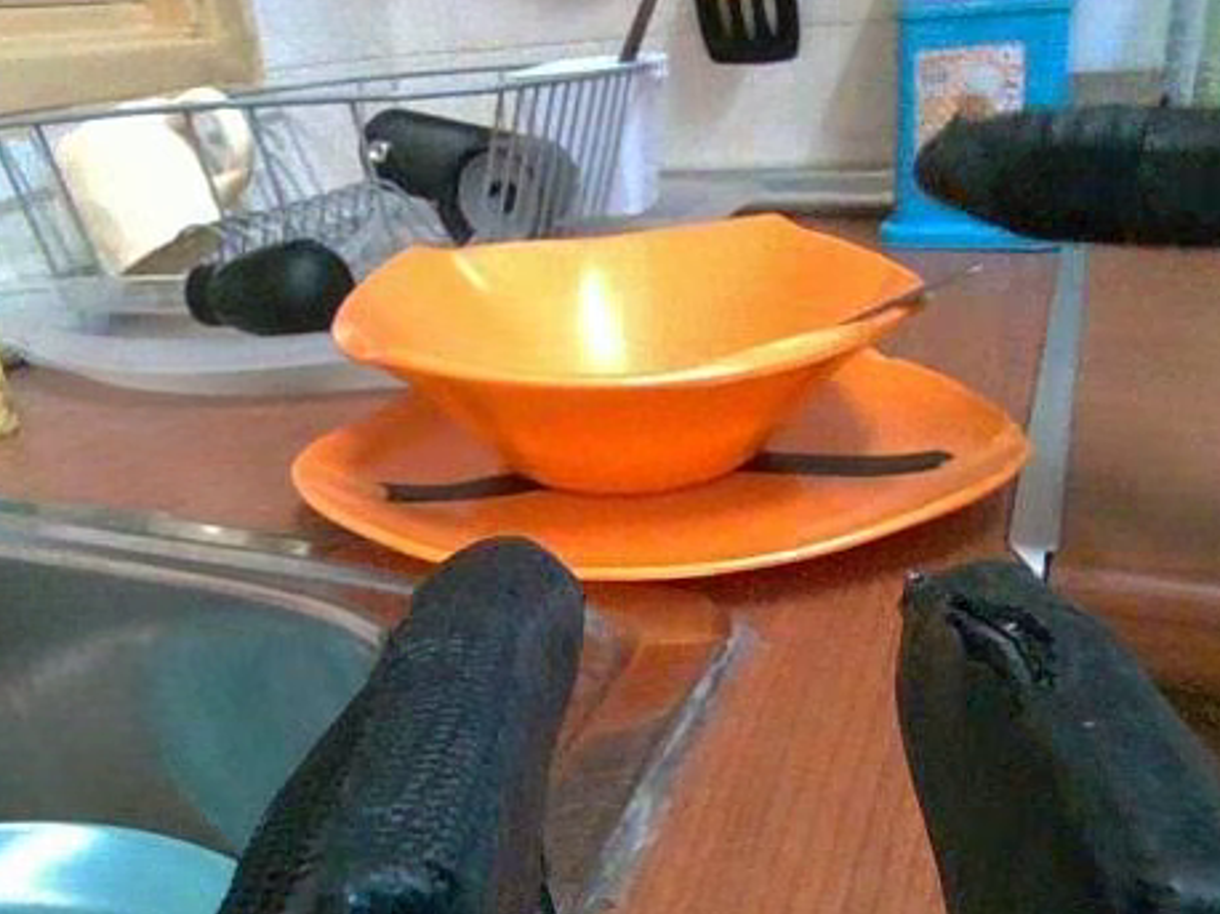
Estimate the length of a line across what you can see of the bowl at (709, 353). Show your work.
Physical size: about 13.2 cm
Edge pixels: (408, 382), (878, 337)
Apparent size = sqrt((878 - 408)^2 + (382 - 337)^2) = 472 px
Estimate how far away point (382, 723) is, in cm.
7.0
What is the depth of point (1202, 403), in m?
0.41
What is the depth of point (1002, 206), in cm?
25.8
